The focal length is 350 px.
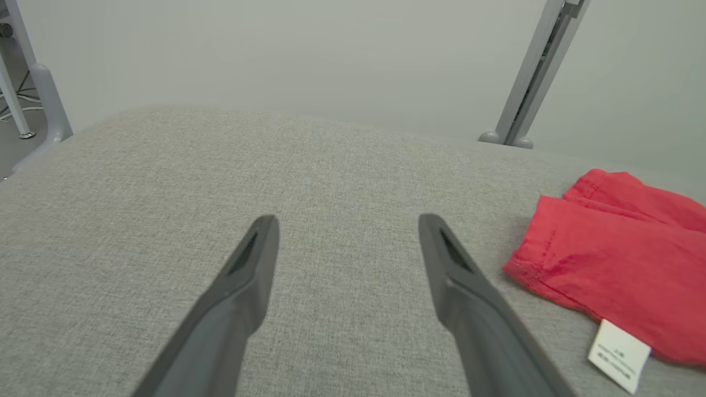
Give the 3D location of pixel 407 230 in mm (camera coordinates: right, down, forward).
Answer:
(38, 22, 242)

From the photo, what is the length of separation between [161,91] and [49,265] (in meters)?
0.63

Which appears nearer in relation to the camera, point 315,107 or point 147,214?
point 147,214

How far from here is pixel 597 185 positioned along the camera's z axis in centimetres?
29.3

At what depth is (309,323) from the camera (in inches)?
7.14

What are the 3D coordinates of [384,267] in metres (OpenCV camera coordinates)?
(0.019, 0.041, 0.214)

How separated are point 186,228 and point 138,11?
60.9 centimetres

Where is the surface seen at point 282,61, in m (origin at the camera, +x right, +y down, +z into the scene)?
(-0.135, -0.261, 0.664)

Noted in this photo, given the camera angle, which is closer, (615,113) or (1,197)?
(1,197)

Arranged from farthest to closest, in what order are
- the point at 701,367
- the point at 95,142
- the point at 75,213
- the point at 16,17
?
the point at 16,17
the point at 95,142
the point at 75,213
the point at 701,367

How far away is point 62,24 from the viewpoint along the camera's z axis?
0.64 m

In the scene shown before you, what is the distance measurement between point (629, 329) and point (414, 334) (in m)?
0.12

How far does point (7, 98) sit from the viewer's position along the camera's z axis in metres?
0.87

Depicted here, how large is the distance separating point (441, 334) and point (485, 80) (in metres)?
0.59

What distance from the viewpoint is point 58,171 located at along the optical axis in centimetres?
27.2

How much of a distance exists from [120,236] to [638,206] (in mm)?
374

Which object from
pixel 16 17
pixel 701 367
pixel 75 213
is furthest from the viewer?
pixel 16 17

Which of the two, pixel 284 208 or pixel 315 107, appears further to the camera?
pixel 315 107

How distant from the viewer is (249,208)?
0.24 metres

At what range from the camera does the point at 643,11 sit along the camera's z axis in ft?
1.82

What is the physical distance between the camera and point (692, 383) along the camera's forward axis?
17.8 centimetres

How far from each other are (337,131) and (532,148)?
1.727 feet

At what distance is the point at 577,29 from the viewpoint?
0.59 m
